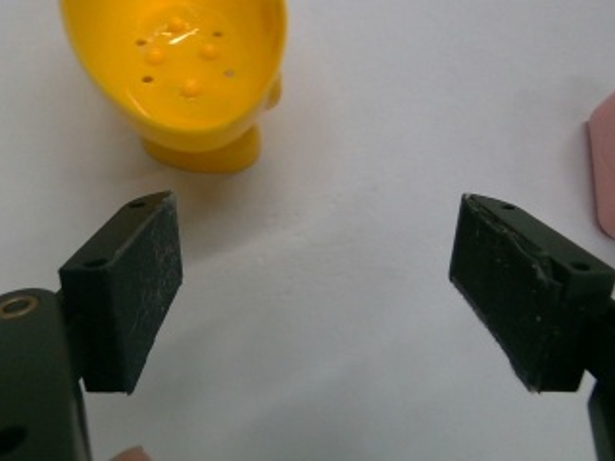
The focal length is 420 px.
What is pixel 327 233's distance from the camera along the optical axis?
168mm

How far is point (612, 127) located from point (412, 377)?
154mm

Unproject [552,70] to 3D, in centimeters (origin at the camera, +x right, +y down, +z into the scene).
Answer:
(13.7, -9.0, 23.7)

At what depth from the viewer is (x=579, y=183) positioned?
0.203m

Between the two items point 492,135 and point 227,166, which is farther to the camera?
point 492,135

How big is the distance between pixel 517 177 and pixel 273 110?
118mm

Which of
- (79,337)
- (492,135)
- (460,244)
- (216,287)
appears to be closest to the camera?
(79,337)

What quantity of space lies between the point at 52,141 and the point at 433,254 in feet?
0.536

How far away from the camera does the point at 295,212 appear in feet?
0.555

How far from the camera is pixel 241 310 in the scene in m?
0.149

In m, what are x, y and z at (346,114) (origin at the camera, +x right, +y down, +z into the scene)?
(0.018, -0.055, 0.197)

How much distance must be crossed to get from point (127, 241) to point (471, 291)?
0.256ft

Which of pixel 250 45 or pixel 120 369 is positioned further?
pixel 250 45

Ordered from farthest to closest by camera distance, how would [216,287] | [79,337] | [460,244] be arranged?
1. [216,287]
2. [460,244]
3. [79,337]

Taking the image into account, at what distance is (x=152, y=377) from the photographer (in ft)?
0.441

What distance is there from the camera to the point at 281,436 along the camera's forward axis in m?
0.133

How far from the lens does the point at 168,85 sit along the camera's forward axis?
0.158 m

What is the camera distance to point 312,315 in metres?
0.152

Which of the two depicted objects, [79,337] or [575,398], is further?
[575,398]

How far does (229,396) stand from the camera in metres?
0.136

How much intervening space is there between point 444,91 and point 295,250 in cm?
12.2

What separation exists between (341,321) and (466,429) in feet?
0.181

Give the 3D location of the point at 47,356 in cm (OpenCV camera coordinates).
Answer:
(-3.8, 1.9, 5.9)
